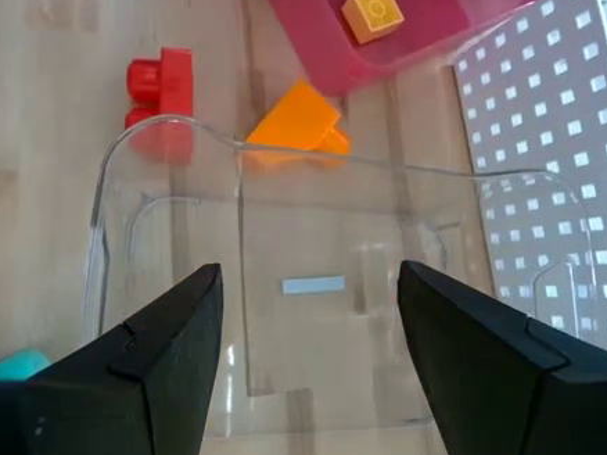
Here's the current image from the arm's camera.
Question: Ranking the objects by how close they appear to the image's bottom edge, closest first, does the small yellow brick at pixel (x=372, y=11) rank above the orange wedge at pixel (x=298, y=121)?
Answer: no

Question: As the wrist camera sees it, which direction, right or left, takes the gripper away from contact with the small yellow brick at pixel (x=372, y=11)?
Answer: left

Question: If the photo were rotated 180 degrees, which side would the red brick at pixel (x=158, y=88) end up on, left or right?
Answer: right

Question: If a robot mixed up left and right and fetched what it thought was the left one of the red brick at pixel (x=158, y=88) and the orange wedge at pixel (x=298, y=121) in this image, which would it bring, the orange wedge at pixel (x=298, y=121) or the red brick at pixel (x=158, y=88)?
Answer: the orange wedge

